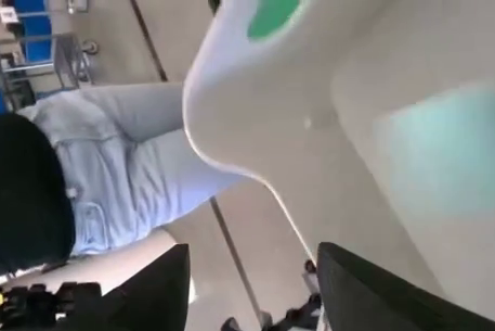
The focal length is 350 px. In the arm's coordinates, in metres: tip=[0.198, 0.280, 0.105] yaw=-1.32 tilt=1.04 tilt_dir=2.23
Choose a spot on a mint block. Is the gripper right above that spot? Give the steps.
Mint block: pixel (456, 119)
Where the gripper would land: (432, 161)
Error right in the image ≈ 0.001 m
Error up in the image ≈ 0.020 m
Image right, in the arm's axes = (cos(yaw), sin(yaw)) = (cos(-1.32), sin(-1.32)) = (0.248, -0.969)
Image up, in the arm's axes = (-sin(yaw), cos(yaw)) = (0.969, 0.248)
Move = error right × image right + error up × image up = 0.001 × (0.248, -0.969) + 0.020 × (0.969, 0.248) = (0.020, 0.004) m
New position = tip + move = (0.198, 0.280) + (0.020, 0.004) = (0.218, 0.284) m
Distance to move = √(0.020² + 0.004²) = 0.02040 m
Lined up (within 0.02 m)? 0.02040 ≥ 0.02, so no
